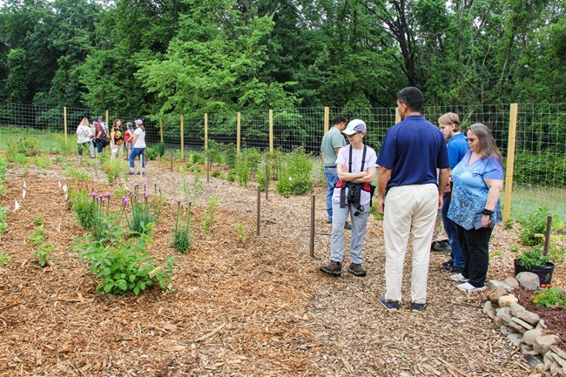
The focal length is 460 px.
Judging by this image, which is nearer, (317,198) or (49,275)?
(49,275)

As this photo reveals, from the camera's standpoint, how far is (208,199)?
8.28 m

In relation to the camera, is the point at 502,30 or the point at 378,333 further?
the point at 502,30

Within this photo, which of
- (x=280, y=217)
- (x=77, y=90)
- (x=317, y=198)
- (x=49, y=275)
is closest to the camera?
(x=49, y=275)

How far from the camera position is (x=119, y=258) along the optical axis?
356 cm

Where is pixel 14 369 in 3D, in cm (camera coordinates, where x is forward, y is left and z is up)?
(269, 155, -105)

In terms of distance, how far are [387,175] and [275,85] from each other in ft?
54.7

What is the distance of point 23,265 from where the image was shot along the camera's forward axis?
157 inches

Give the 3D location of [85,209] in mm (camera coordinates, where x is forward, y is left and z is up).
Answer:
(5262, 2232, -237)

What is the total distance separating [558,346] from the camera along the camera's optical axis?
298 cm

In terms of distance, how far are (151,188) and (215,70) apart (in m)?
10.5

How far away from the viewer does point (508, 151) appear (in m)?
7.48

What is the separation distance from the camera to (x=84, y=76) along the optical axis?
1067 inches

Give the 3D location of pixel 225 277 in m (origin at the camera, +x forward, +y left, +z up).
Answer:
(4.36, 0.54, -0.83)

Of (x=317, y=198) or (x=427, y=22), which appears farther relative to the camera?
(x=427, y=22)

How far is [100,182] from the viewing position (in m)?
9.52

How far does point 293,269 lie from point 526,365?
2276 millimetres

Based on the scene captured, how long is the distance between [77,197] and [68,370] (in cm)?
340

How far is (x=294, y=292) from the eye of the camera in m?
4.12

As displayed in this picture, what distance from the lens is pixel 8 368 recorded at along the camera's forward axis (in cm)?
269

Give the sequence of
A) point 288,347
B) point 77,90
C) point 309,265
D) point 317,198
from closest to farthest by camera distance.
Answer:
point 288,347, point 309,265, point 317,198, point 77,90

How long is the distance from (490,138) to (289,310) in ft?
7.72

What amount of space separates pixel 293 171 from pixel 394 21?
18.5 metres
